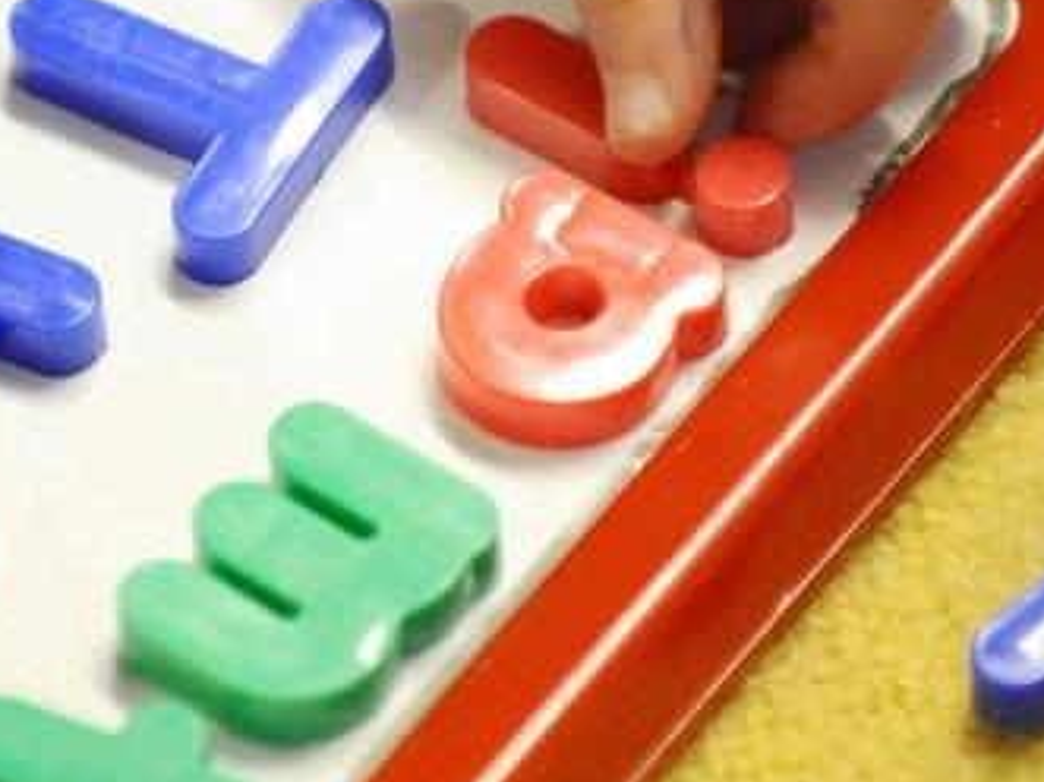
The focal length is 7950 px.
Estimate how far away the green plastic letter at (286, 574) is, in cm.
74.0
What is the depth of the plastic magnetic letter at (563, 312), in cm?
75.7
